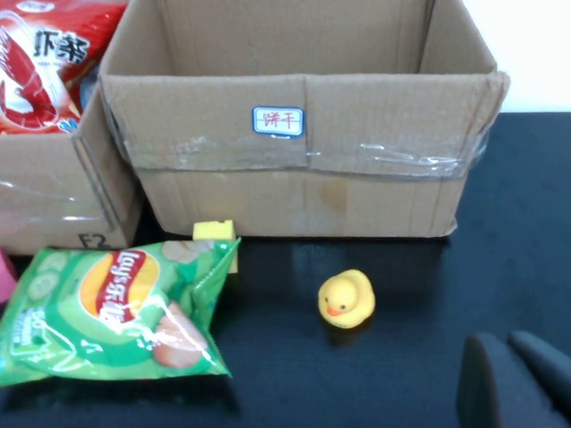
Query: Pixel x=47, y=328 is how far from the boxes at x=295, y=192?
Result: approximately 23 cm
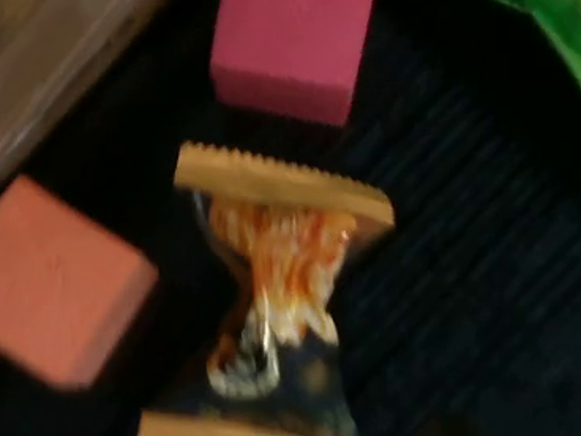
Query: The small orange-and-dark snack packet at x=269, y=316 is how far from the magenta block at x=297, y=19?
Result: approximately 7 cm
